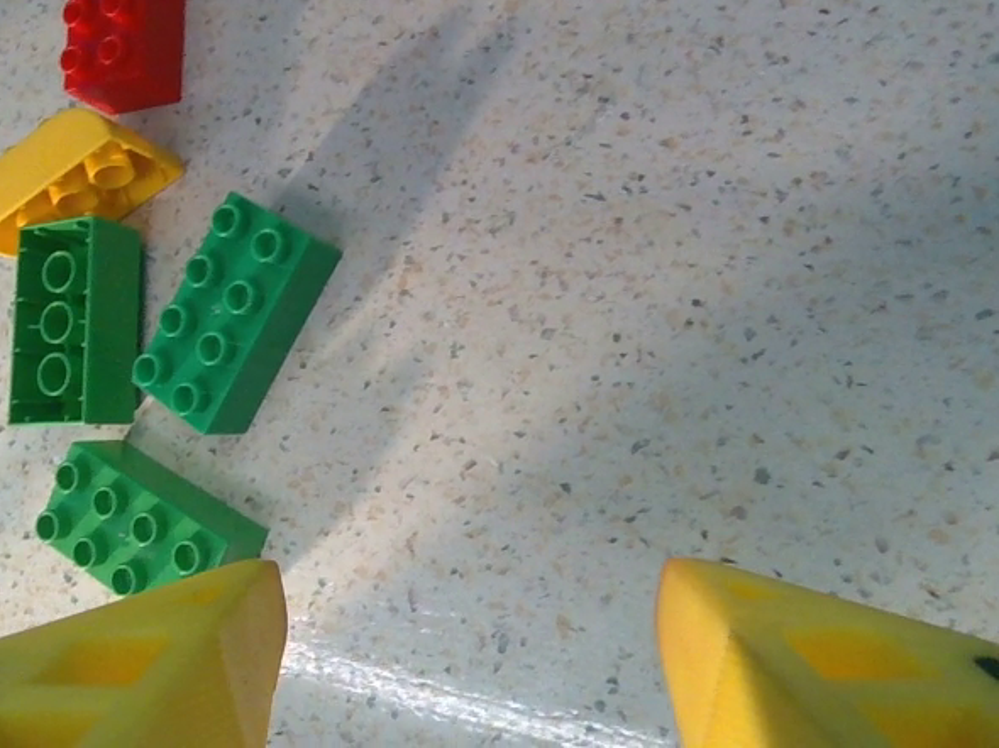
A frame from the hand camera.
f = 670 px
Is the green brick at (78, 266)'s pixel column index in the image lower than the green lego at (259, 273)'s?
Answer: yes
In the camera image, which one lacks the other on its left side: the green brick at (78, 266) or the green lego at (259, 273)?
Answer: the green brick
